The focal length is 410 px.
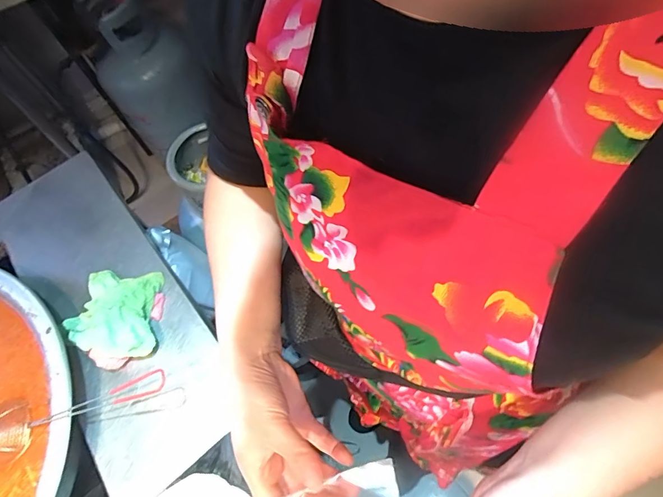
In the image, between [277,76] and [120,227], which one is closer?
[277,76]

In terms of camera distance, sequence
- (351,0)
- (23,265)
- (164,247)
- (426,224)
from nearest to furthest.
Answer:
(351,0), (426,224), (23,265), (164,247)

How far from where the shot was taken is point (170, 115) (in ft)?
4.836

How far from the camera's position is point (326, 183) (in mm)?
222

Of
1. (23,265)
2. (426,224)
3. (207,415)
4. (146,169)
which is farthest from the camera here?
(146,169)

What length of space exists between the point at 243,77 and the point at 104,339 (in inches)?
18.39

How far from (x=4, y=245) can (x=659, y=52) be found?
87.3 cm

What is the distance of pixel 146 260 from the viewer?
2.145ft

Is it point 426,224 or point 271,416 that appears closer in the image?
point 426,224

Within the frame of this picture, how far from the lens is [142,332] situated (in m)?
0.559

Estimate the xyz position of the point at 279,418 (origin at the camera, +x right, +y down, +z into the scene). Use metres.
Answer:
(-0.039, 0.128, 0.306)

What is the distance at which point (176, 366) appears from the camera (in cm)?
57.7

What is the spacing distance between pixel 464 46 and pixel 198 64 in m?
1.593

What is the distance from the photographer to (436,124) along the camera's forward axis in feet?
0.592

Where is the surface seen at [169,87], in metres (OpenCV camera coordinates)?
(-0.575, -0.573, 1.447)

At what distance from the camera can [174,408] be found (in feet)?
1.846

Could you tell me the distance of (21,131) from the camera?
62.97 inches

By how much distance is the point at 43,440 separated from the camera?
505 millimetres

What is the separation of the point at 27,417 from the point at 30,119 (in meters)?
1.507

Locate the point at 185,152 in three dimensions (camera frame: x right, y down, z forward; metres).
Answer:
(-0.336, -0.222, 0.939)

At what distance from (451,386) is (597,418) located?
102mm

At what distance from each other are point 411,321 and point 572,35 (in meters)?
0.163

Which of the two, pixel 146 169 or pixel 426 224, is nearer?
pixel 426 224
